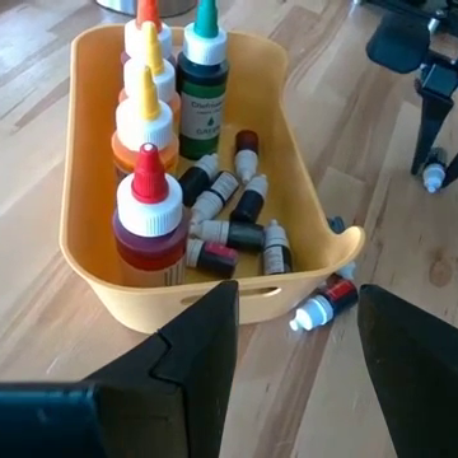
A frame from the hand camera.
Distance from the fingertips to the orange tray at (88, 152): 0.17m.
